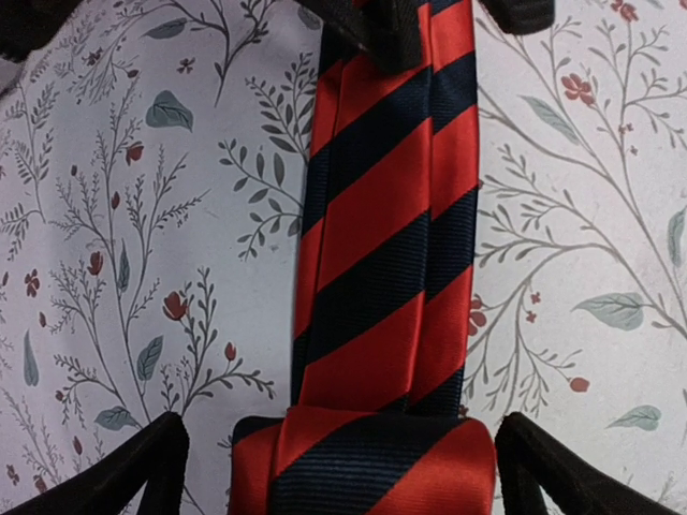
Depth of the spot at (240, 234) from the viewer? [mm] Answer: 134
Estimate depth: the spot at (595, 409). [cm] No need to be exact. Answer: 10
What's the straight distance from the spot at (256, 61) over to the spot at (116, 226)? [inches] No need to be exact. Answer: 4
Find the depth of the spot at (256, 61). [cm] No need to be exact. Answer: 15
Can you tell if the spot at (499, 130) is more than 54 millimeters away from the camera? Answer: Yes.
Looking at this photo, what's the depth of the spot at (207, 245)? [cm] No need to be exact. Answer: 14
